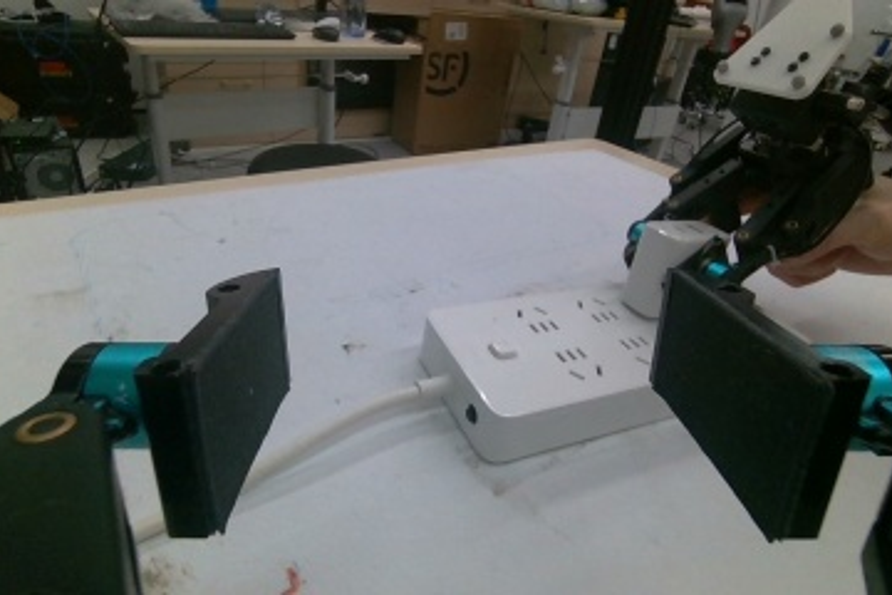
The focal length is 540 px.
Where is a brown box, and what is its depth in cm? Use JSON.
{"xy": [452, 85], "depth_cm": 262.9}
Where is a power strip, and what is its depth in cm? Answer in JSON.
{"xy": [541, 355], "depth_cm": 27.2}
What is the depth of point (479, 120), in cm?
281.7
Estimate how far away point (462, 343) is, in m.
0.273
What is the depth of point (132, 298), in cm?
32.8
